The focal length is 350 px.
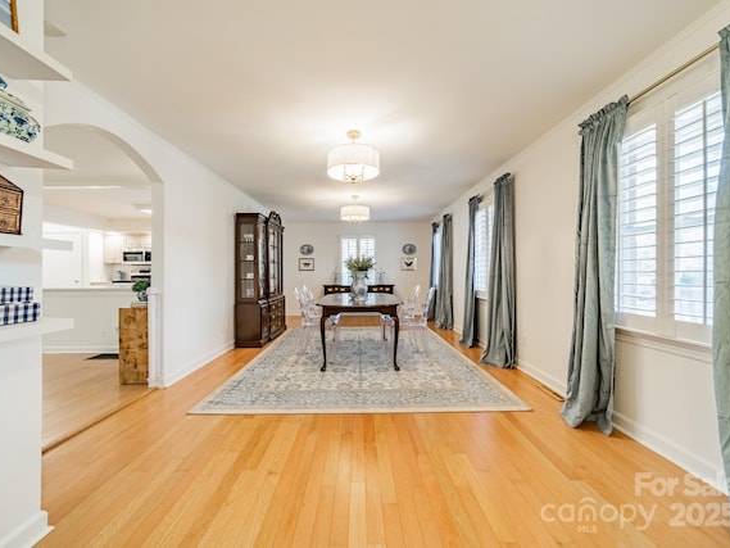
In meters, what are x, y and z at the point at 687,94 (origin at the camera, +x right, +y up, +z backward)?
(1.88, 1.05, -2.08)

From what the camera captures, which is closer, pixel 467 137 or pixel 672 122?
pixel 672 122

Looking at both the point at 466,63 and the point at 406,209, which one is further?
the point at 406,209

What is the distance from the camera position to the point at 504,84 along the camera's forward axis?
2518mm

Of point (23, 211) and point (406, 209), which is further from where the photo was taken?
point (406, 209)

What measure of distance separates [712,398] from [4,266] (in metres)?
3.50

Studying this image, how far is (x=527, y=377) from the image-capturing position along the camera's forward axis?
3.78m

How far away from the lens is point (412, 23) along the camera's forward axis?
6.13ft

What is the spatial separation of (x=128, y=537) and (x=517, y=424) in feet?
8.16

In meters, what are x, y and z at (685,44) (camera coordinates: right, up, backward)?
(1.85, 1.33, -2.06)

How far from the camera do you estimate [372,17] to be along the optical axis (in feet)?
5.93

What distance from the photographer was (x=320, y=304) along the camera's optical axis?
4342 mm

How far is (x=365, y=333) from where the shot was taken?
6.45m

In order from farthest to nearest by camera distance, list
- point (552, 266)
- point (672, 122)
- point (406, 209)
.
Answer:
1. point (406, 209)
2. point (552, 266)
3. point (672, 122)

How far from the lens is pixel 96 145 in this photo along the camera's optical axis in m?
3.50

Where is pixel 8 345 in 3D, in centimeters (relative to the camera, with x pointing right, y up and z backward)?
(-149, -30, -141)

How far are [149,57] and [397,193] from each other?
13.9 ft

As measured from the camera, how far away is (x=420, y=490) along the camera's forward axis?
6.07ft

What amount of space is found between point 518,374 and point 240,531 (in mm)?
3289

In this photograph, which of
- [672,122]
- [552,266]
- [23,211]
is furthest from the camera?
[552,266]

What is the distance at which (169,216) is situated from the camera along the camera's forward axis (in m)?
3.63

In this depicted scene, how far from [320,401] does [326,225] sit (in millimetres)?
6673

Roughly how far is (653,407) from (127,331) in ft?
15.0
